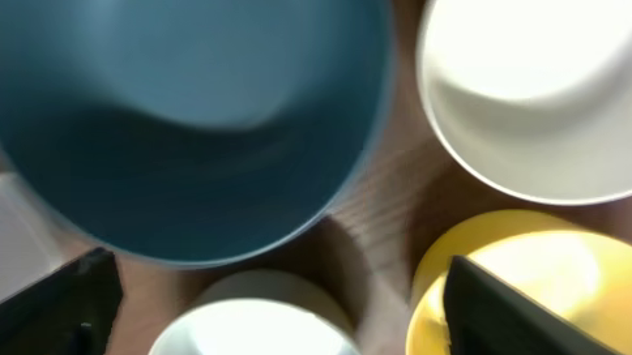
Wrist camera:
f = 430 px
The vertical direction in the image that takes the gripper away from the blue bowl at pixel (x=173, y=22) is down.
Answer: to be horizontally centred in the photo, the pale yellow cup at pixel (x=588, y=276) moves left.
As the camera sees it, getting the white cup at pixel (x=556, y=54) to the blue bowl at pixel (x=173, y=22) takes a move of 0.18m to the left, 0.02m up and 0.02m forward.
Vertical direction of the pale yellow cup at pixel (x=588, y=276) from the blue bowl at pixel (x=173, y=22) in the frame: down
